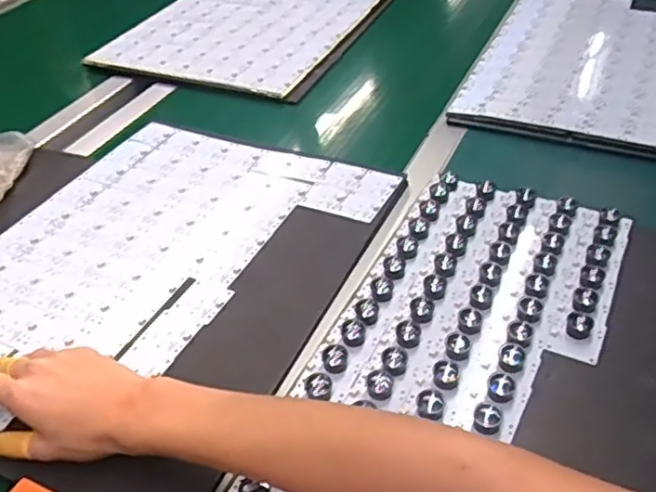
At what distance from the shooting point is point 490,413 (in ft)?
1.574

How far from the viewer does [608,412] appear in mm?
514

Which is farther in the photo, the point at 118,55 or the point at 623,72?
the point at 118,55

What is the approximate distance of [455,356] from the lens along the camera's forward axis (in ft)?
1.759

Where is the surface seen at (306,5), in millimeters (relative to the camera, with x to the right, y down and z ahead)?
(-39, -436, 1181)

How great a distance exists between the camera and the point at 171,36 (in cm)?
108.1

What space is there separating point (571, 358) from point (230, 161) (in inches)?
17.91

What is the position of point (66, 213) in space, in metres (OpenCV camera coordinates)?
(-0.289, -0.035, 0.705)

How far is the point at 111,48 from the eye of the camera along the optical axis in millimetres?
1044

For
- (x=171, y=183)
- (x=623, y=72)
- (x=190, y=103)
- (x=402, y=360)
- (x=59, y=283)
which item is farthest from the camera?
(x=190, y=103)

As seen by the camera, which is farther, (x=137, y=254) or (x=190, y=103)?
(x=190, y=103)

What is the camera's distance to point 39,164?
32.02 inches

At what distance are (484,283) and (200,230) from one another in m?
0.303

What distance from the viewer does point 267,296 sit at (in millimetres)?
598

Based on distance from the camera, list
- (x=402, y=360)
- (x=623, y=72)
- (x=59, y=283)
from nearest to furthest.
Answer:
(x=402, y=360) → (x=59, y=283) → (x=623, y=72)

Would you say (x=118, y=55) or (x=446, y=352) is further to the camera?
(x=118, y=55)

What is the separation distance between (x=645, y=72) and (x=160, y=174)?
0.657 m

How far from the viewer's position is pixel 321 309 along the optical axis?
58.5 cm

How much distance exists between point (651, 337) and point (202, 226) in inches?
17.87

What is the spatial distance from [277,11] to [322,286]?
720 mm

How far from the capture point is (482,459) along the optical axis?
1.057 feet

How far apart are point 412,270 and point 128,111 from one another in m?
0.542

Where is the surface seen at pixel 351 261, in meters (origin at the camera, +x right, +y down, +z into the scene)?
(0.024, 0.016, 0.638)
